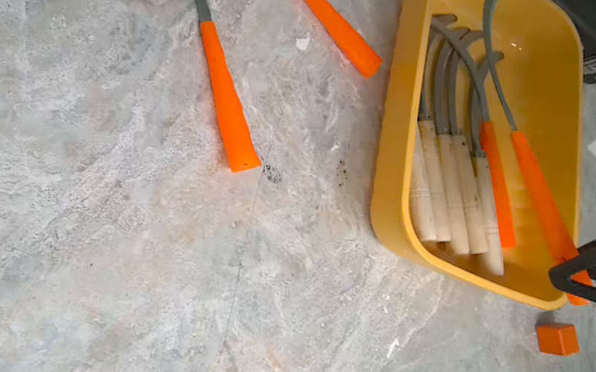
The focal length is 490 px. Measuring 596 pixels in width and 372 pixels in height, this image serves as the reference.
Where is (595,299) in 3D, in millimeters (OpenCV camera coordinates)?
(229, 81, 450)

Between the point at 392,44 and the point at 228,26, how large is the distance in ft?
0.72

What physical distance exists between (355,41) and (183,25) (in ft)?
0.65

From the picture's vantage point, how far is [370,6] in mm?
607

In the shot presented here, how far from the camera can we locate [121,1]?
43.8 cm

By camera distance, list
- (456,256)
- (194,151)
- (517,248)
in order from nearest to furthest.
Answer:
(194,151) → (456,256) → (517,248)

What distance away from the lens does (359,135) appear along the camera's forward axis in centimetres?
57.2

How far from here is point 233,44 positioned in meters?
0.50

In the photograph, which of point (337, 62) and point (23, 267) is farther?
point (337, 62)

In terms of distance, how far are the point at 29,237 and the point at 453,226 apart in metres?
0.44

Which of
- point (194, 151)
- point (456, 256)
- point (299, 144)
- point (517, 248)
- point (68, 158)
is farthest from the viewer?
point (517, 248)

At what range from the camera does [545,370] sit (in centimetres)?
67.7

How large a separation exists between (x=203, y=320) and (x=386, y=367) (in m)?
0.21

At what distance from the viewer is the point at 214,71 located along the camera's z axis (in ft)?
1.57

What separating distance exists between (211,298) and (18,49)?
10.56 inches

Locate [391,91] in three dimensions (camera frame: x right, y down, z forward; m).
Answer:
(0.098, -0.100, 0.570)

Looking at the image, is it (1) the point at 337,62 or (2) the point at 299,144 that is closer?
(2) the point at 299,144

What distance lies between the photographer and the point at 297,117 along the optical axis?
530 millimetres

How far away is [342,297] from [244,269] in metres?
0.11

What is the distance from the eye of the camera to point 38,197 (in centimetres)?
38.2

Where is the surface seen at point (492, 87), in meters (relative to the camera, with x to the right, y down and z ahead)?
(0.244, -0.123, 0.688)

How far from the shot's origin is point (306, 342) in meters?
0.51

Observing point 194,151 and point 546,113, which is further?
point 546,113
